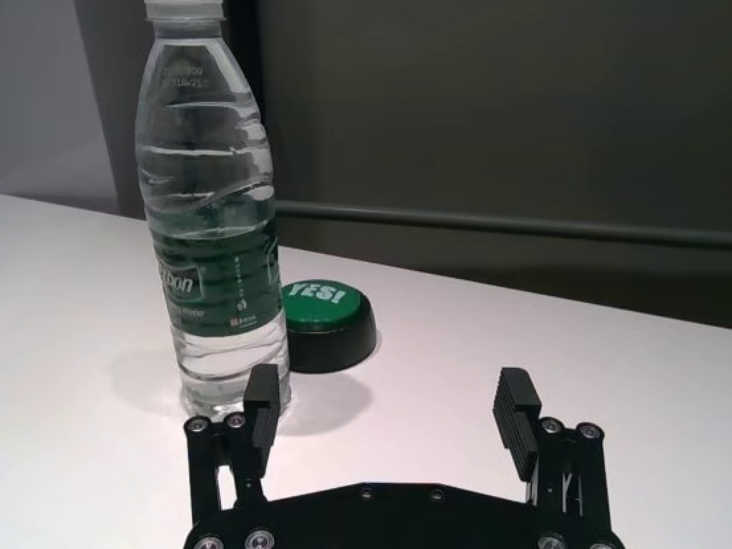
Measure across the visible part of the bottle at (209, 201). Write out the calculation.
Physical size ~ 6.0 cm
Edge pixels: (145, 213), (273, 190)
Size in pixels = sqrt((273 - 145)**2 + (213 - 190)**2) = 130 px
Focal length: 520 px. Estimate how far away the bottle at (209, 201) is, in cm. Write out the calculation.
Distance from the camera = focal length * physical size / size in pixels = 520 * 6.0 / 130 = 24.0 cm
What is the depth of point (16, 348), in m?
0.39
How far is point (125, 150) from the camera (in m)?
0.65
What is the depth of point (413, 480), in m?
0.27
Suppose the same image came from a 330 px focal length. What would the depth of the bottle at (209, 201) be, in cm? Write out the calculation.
Distance from the camera = focal length * physical size / size in pixels = 330 * 6.0 / 130 = 15.2 cm
